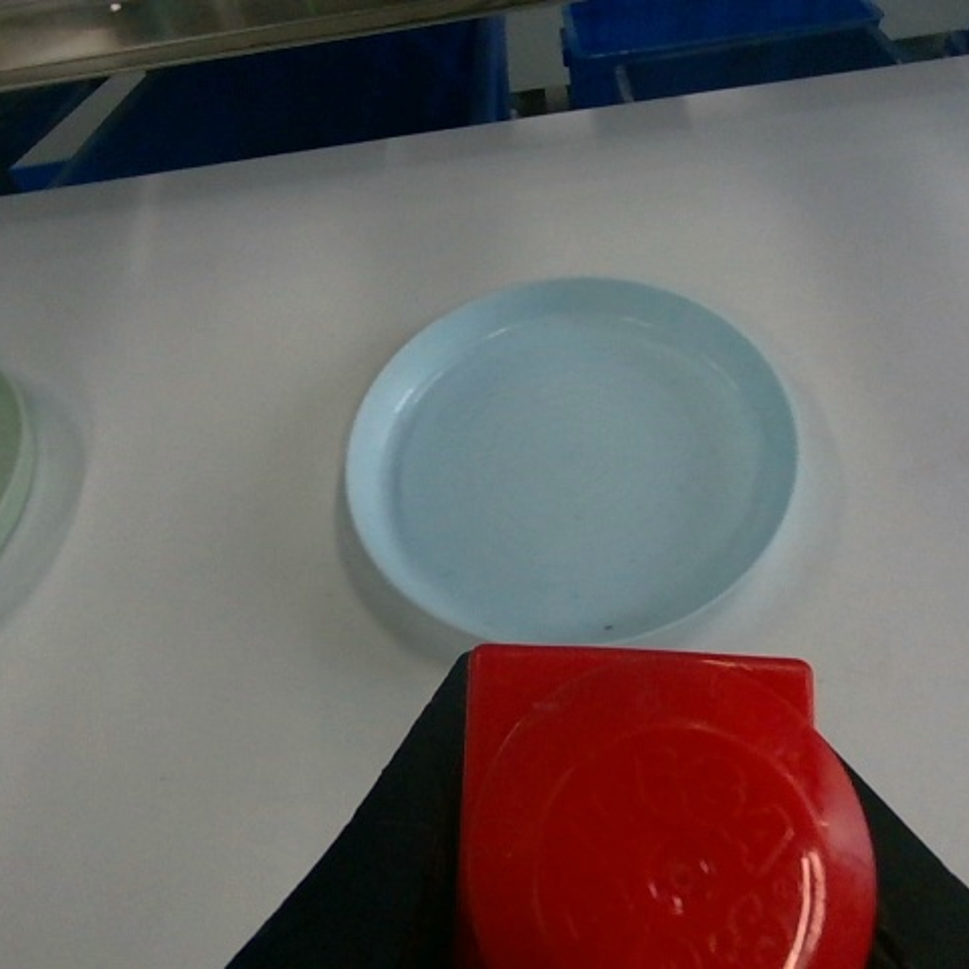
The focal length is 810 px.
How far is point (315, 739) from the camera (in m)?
0.291
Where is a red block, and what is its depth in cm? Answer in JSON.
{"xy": [647, 806], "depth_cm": 6.1}
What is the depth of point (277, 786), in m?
0.284
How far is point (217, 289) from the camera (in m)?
0.428
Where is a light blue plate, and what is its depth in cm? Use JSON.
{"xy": [386, 435], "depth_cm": 35.3}
